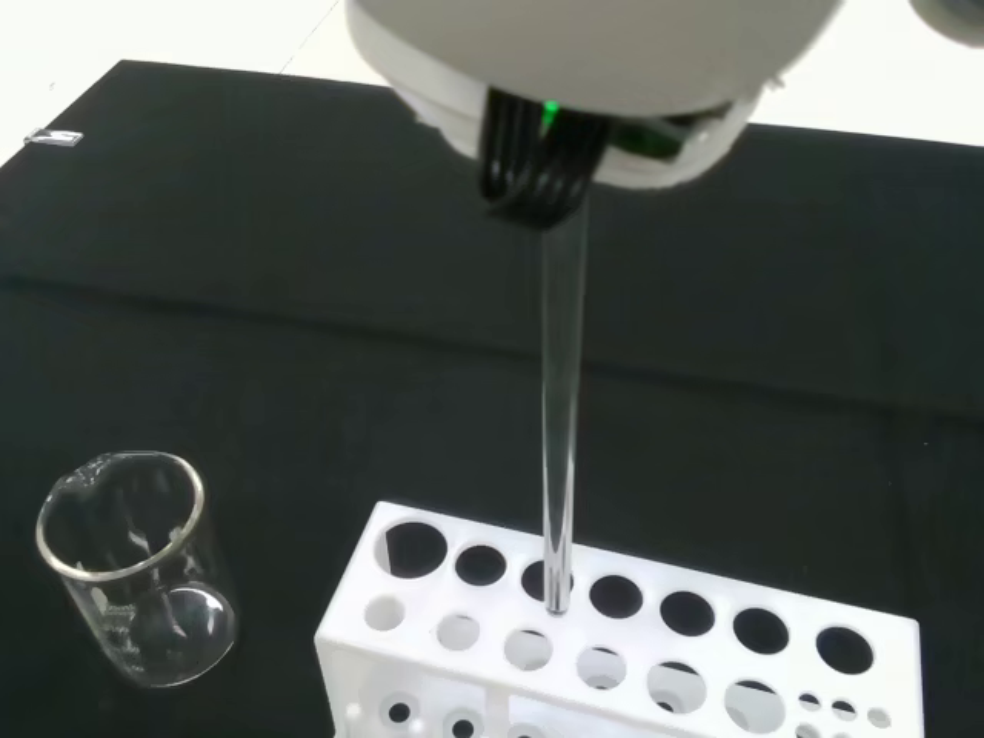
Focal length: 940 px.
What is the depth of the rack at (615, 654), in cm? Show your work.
True size ≈ 23.5 cm
Edge pixels: (323, 620), (910, 620)
Size in pixels = 910 − 323 = 587 px
Depth = focal length × true size / size in pixels = 940 × 23.5 / 587 = 37.6 cm
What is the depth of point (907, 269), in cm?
67.9
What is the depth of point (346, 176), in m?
0.768
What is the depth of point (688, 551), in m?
0.503
